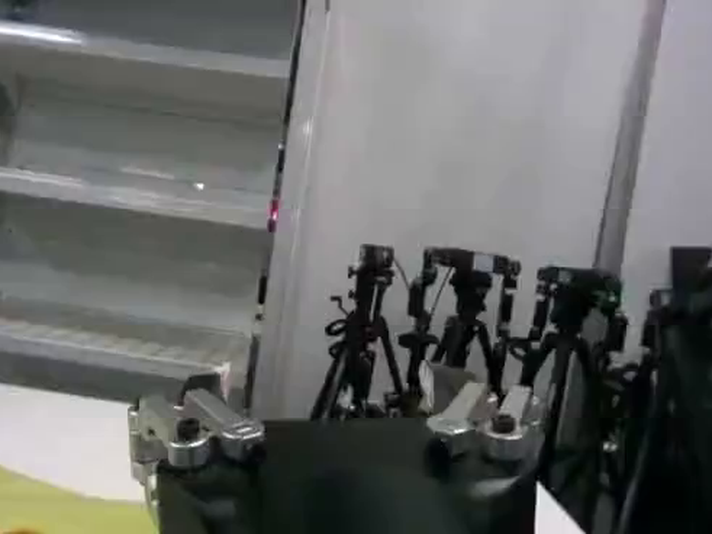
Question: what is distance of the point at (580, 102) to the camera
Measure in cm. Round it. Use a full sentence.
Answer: The distance from the camera to the point at (580, 102) is 171 centimetres.

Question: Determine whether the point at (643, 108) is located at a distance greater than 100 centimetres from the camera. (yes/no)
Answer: Yes

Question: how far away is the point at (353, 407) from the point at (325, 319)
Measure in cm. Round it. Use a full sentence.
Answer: Between the point at (325, 319) and the point at (353, 407), the distance is 54 centimetres.

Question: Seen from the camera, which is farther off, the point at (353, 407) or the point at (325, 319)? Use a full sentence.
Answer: In terms of distance to the camera, between the point at (353, 407) and the point at (325, 319) the larger belongs to the point at (325, 319).

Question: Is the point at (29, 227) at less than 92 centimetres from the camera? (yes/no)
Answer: No

